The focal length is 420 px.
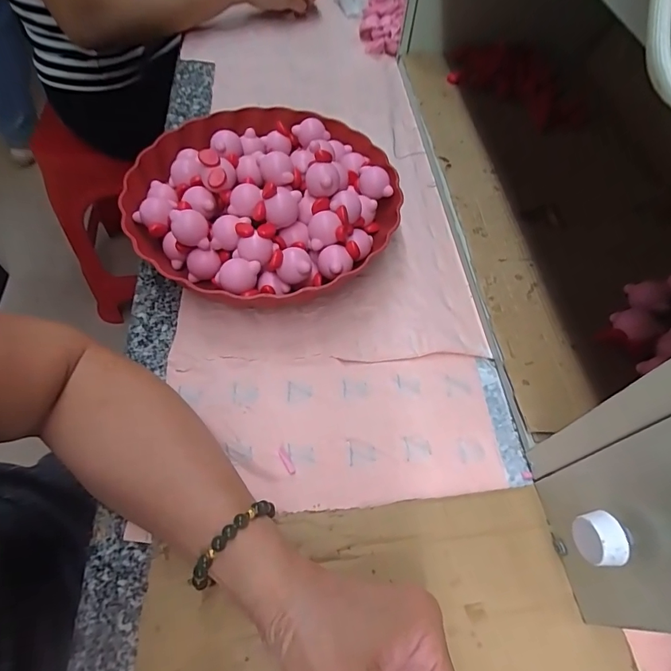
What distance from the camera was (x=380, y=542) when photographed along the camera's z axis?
0.275m

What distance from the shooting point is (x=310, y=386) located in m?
0.334

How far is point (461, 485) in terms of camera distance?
0.300m

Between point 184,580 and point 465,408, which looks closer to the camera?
point 184,580

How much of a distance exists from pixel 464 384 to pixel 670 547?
16.7 cm

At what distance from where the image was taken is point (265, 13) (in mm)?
675

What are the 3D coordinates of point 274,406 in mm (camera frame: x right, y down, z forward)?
(-47, 56, 327)

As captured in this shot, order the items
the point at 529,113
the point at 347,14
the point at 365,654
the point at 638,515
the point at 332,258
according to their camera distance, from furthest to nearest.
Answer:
1. the point at 347,14
2. the point at 529,113
3. the point at 332,258
4. the point at 638,515
5. the point at 365,654

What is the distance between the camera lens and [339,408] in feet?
1.070

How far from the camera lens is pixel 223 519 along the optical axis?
230 mm

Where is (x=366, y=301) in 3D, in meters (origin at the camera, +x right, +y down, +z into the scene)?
(0.028, -0.030, 0.382)

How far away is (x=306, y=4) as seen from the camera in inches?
27.21

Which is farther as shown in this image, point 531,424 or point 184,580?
point 531,424

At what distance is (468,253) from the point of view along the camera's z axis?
0.406 m

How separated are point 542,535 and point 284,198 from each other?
12.17 inches

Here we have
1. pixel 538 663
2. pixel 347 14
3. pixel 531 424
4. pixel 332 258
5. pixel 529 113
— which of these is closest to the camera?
pixel 538 663

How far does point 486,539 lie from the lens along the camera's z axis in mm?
278

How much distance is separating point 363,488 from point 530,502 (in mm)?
116

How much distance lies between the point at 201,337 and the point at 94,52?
582 mm

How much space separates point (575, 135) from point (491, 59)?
0.580 feet

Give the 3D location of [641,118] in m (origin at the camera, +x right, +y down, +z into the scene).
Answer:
(0.344, -0.244, 0.478)

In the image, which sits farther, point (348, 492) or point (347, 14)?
point (347, 14)

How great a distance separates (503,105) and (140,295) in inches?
19.41
